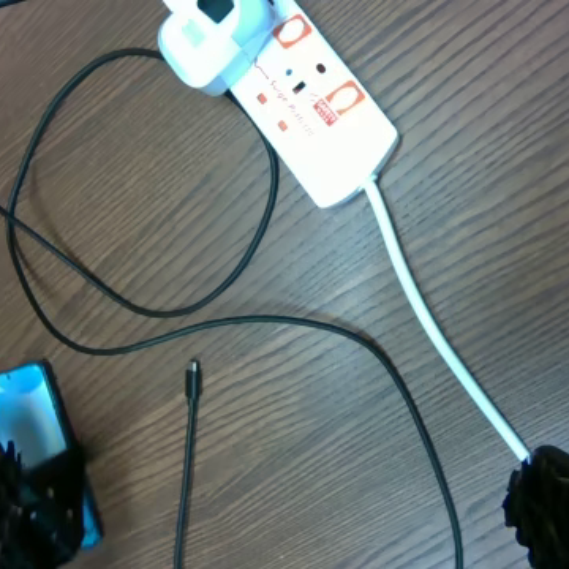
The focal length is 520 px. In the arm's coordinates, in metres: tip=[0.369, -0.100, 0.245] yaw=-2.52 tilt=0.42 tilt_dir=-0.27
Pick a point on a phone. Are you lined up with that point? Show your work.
Phone: at (21, 397)
Where the gripper would land: (383, 297)
Offset right in the picture ≈ -0.289 m
Offset up in the picture ≈ -0.096 m
Picture right, in the arm's axes = (cos(yaw), sin(yaw)) = (cos(-2.52), sin(-2.52)) = (-0.813, -0.582)
Picture up, in the arm's axes = (-sin(yaw), cos(yaw)) = (0.582, -0.813)
Move = offset right × picture right + offset up × picture up = -0.289 × (-0.813, -0.582) + (-0.096) × (0.582, -0.813) = (0.179, 0.246) m
Goal = tip + move = (0.369, -0.100) + (0.179, 0.246) = (0.548, 0.146) m
Distance to move = √(0.179² + 0.246²) = 0.304 m
Lined up (within 0.02 m)? 0.304 ≥ 0.02, so no
